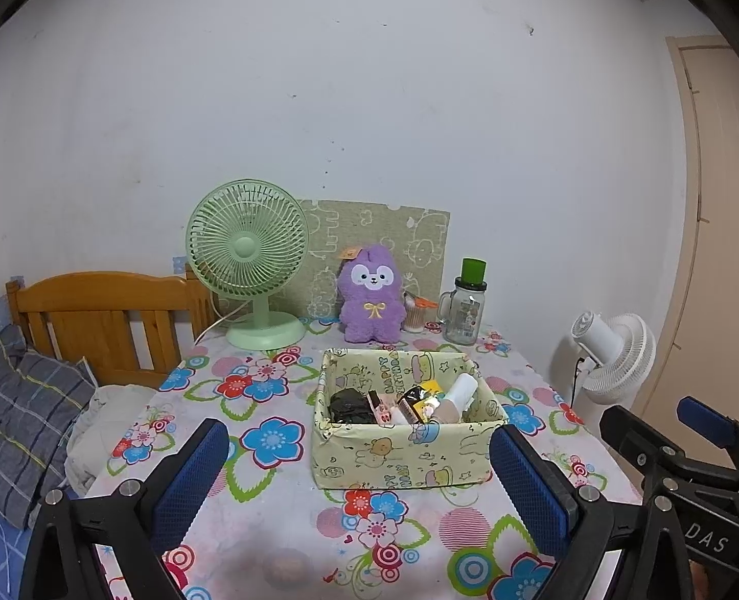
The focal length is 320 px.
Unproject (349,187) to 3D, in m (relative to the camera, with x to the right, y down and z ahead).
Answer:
(-0.043, -0.259, 0.689)

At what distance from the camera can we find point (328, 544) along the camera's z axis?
22.5 centimetres

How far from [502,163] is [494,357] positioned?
0.482 metres

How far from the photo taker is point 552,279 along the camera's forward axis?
81.0 centimetres

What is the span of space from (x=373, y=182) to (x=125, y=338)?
79.8 centimetres

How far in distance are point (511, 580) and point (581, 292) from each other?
892mm

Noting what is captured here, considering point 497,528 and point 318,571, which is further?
point 497,528

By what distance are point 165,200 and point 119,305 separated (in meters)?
0.316

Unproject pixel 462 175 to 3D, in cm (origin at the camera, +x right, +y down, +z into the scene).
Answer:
(22.7, -30.7, 70.2)

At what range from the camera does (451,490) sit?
11.76 inches

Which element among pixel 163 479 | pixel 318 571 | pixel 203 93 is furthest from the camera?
pixel 203 93

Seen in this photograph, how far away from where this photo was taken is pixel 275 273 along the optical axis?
52.4cm

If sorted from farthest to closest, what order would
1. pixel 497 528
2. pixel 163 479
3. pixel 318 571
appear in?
pixel 497 528
pixel 318 571
pixel 163 479

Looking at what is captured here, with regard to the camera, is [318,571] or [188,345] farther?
[188,345]

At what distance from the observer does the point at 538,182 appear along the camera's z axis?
0.720 meters

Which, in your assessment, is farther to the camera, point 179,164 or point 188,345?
point 188,345

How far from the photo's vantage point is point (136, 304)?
67.0 cm

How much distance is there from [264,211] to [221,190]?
83 mm

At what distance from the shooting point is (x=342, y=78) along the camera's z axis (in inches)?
23.64

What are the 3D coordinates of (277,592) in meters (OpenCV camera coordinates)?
(-0.075, 0.241, 0.167)

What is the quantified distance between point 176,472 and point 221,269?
47.5 centimetres

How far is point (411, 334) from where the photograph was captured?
70.8cm

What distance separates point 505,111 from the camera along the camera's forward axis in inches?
25.78
